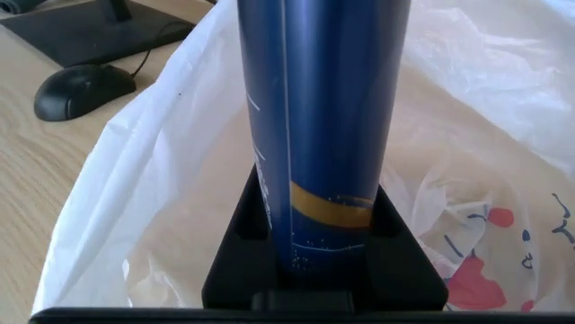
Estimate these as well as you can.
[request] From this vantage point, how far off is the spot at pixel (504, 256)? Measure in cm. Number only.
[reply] 15.5
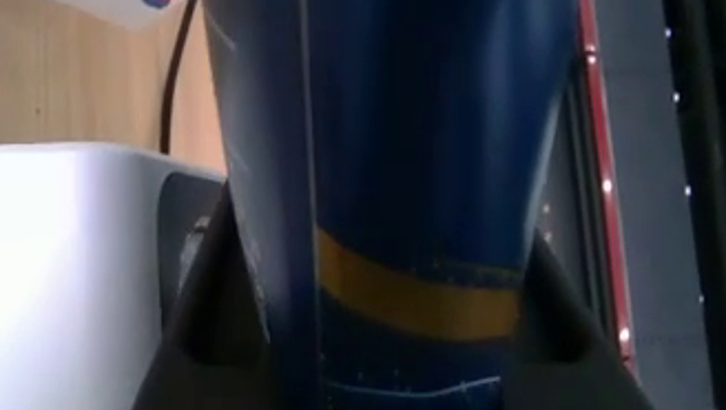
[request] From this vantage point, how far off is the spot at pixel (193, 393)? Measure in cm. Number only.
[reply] 7.3
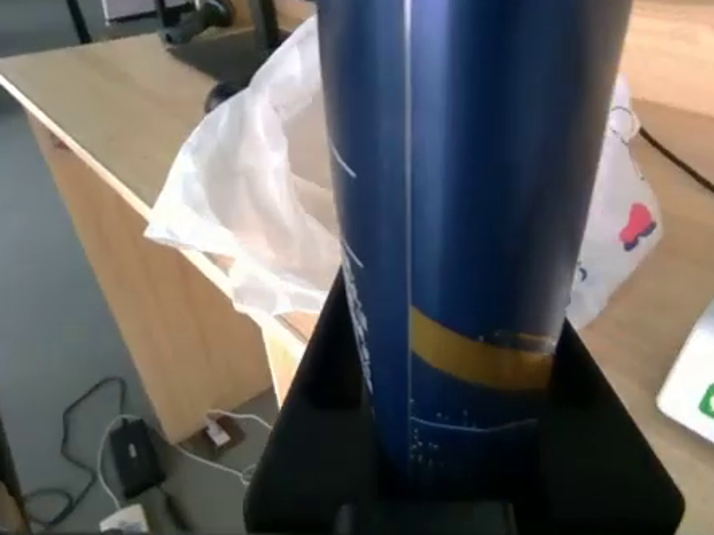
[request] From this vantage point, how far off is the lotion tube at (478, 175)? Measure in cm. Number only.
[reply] 4.8
